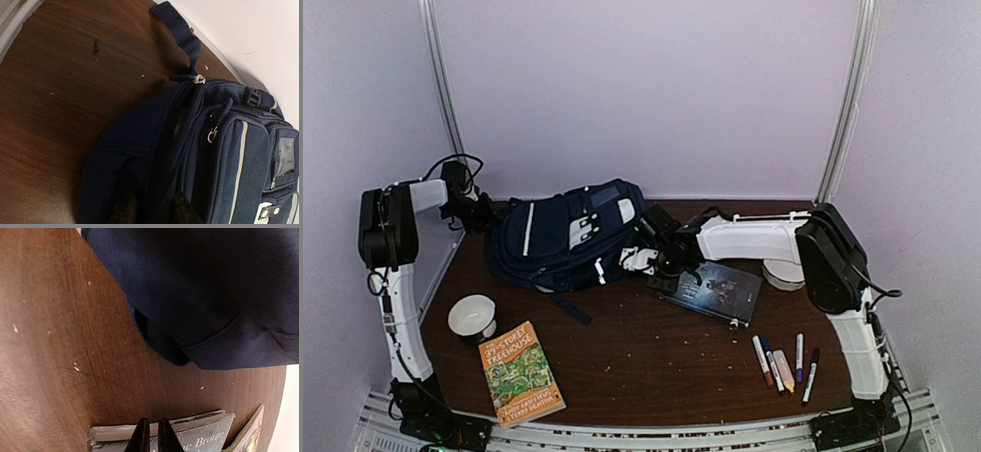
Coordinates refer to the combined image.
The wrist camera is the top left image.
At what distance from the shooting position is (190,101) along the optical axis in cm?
11.3

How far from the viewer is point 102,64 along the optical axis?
12.6 cm

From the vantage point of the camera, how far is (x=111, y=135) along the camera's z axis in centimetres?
12.3

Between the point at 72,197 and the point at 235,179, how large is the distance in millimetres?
152

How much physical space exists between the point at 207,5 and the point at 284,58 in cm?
14.5

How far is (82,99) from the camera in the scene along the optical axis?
0.389 feet

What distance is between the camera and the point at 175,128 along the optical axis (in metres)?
0.10

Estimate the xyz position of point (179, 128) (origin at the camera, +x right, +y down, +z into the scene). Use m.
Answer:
(0.017, 0.007, 0.104)

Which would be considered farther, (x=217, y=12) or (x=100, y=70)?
(x=217, y=12)

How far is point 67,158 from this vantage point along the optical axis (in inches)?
4.44

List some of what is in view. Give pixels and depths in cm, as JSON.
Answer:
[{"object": "student bag", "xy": [224, 154], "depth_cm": 11.9}]

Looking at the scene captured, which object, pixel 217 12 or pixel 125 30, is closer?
pixel 125 30

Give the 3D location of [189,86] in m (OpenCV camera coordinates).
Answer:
(0.028, -0.024, 0.121)

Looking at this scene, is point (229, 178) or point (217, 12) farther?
point (217, 12)

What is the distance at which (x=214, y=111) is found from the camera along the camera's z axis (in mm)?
138

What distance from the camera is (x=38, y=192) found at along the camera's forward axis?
3.83 inches

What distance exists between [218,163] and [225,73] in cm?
16.7

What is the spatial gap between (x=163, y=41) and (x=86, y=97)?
102 mm
